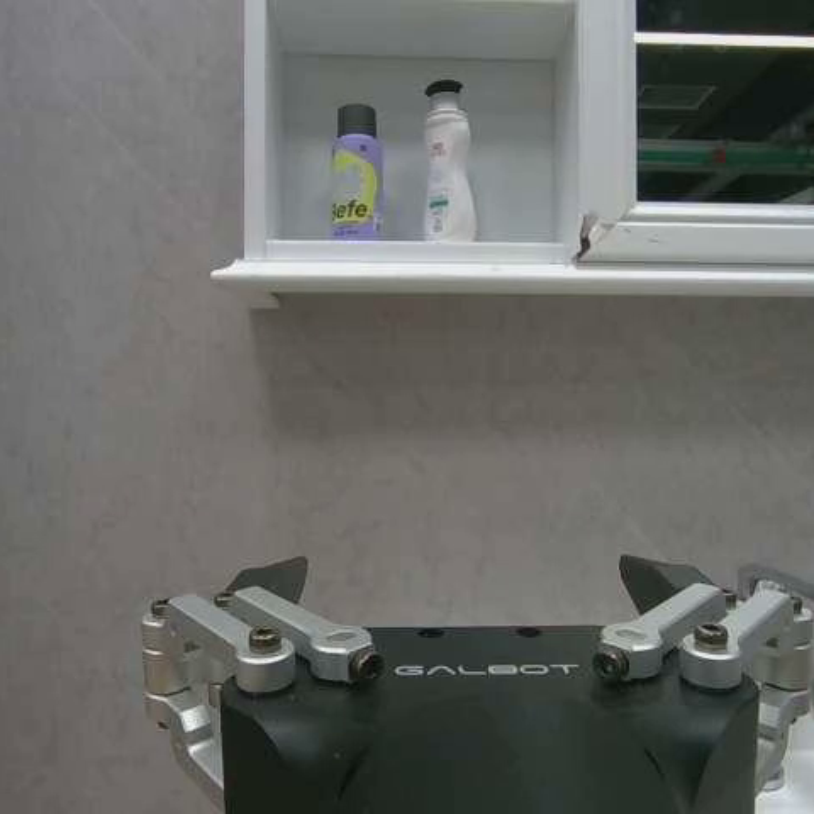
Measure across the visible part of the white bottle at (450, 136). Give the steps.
Physical size ≈ 14.0 cm
Edges: (450, 80), (450, 241)
Size in pixels = 241 − 80 = 161 px
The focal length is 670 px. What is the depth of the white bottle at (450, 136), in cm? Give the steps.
Depth = focal length × physical size ÷ size in pixels = 670 × 14.0 ÷ 161 = 58.3 cm
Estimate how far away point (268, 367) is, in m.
0.648
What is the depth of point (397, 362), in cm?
65.2
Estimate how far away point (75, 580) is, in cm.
64.4
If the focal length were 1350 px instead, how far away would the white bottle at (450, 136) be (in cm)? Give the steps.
Depth = focal length × physical size ÷ size in pixels = 1350 × 14.0 ÷ 161 = 117.4 cm
